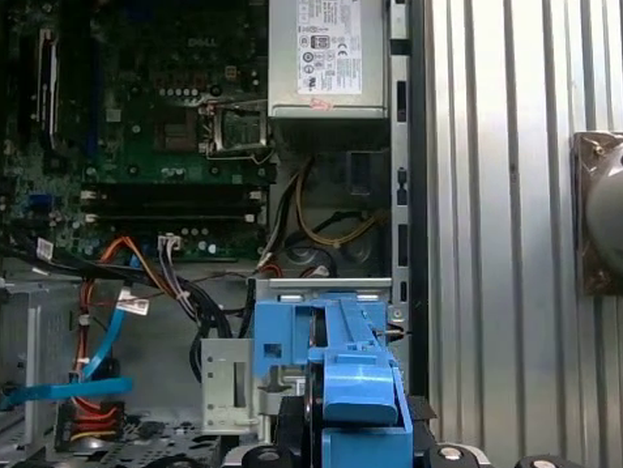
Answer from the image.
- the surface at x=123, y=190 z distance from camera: 46.8 cm
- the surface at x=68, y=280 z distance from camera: 42.3 cm
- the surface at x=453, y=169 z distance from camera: 50.5 cm
